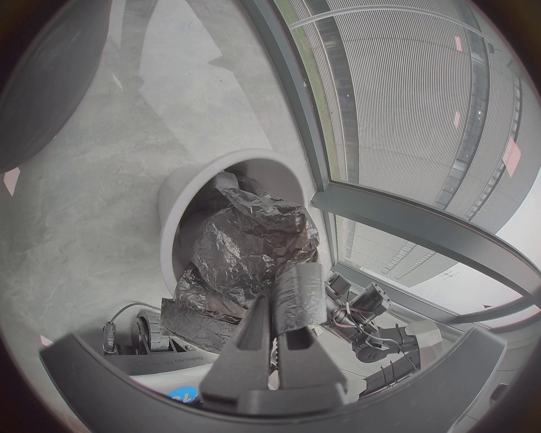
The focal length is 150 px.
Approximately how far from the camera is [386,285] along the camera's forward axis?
4.962 feet

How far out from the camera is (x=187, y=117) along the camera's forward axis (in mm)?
251

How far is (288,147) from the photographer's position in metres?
0.512

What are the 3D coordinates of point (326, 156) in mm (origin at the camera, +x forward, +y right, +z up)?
(647, 269, 289)

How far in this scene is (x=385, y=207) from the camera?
22.34 inches

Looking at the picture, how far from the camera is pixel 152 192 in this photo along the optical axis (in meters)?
0.254

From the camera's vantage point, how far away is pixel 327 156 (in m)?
0.643

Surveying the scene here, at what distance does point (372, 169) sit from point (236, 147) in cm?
57.2

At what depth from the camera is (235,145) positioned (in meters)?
0.362

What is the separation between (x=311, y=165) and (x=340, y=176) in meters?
0.189

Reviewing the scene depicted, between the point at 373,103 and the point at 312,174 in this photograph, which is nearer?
the point at 373,103

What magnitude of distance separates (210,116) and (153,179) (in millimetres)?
192

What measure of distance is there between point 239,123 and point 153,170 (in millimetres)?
243

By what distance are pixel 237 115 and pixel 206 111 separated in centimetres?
8.5

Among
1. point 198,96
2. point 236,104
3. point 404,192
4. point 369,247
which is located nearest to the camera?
point 198,96

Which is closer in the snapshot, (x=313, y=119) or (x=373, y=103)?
(x=373, y=103)

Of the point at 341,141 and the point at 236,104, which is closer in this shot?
the point at 236,104

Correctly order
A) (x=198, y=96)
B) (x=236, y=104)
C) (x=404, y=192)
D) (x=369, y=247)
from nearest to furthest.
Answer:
(x=198, y=96) → (x=236, y=104) → (x=404, y=192) → (x=369, y=247)

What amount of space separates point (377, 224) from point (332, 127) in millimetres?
463

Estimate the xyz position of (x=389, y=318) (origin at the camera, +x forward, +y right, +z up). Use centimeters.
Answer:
(150.6, 175.5, -150.2)

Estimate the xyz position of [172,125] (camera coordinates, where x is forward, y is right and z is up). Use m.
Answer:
(0.235, -0.203, 0.188)

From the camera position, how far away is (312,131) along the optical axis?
51.4 cm

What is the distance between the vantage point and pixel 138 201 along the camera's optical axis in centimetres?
23.8
